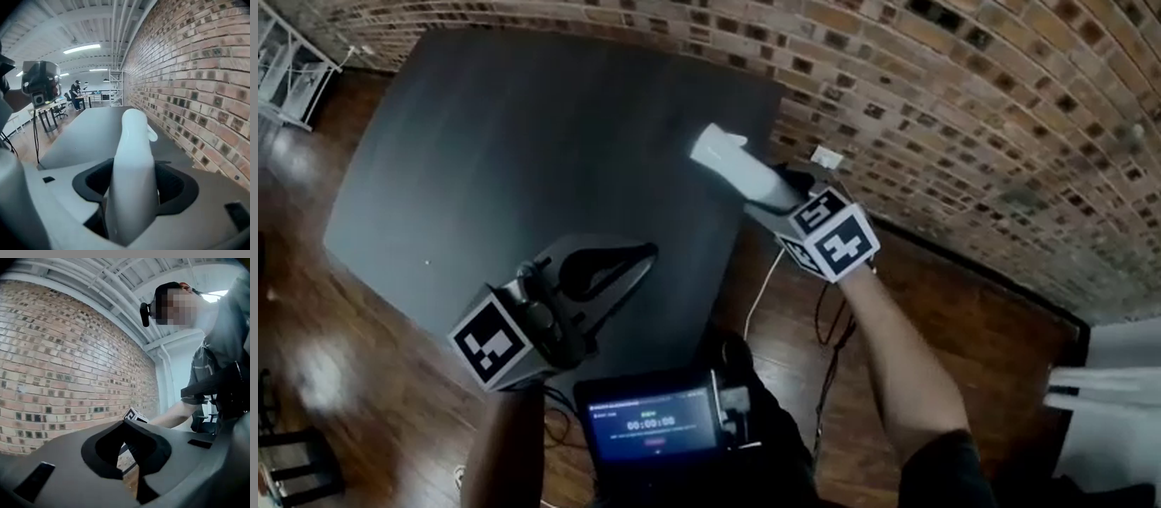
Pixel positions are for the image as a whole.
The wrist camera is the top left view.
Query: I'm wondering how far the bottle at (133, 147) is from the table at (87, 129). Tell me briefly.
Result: 57.5 cm or so.
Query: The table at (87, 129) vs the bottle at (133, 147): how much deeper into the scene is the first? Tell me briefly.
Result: Something like 48.1 cm.
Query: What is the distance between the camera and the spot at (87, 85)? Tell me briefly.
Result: About 458.0 cm.
